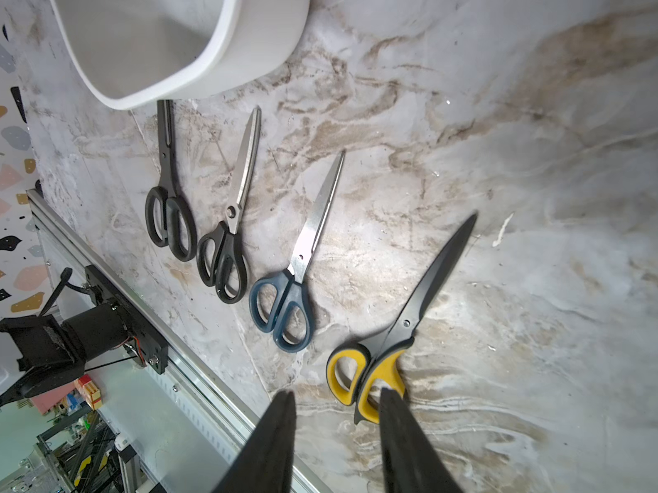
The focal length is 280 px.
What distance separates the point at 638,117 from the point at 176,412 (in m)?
0.596

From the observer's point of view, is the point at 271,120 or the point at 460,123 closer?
the point at 460,123

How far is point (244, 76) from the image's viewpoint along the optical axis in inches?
6.35

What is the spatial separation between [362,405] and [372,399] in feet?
0.041

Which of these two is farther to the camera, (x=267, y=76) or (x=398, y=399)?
(x=267, y=76)

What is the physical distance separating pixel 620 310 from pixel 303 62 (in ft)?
0.682

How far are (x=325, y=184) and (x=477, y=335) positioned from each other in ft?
0.424

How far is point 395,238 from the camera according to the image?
175 mm

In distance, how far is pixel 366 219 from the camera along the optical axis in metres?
0.182

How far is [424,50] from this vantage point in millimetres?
137

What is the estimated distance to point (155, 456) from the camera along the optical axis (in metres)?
0.613

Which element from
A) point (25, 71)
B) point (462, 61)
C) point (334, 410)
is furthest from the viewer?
point (25, 71)

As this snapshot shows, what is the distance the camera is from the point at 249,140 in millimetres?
210

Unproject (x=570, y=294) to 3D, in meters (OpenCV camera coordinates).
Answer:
(0.120, 0.022, 0.134)

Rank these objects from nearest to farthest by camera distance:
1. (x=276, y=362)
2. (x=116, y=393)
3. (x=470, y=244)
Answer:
(x=470, y=244)
(x=276, y=362)
(x=116, y=393)

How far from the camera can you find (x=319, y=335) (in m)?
0.238

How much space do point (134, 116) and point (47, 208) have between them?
0.381m

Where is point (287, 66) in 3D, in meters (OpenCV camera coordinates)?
(-0.026, -0.108, 0.180)

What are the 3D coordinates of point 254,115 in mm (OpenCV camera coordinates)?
(-53, -87, 202)

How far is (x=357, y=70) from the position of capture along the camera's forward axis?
0.157 metres

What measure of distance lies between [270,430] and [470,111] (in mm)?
149

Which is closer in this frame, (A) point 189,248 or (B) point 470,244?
(B) point 470,244

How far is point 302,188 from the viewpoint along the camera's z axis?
202mm
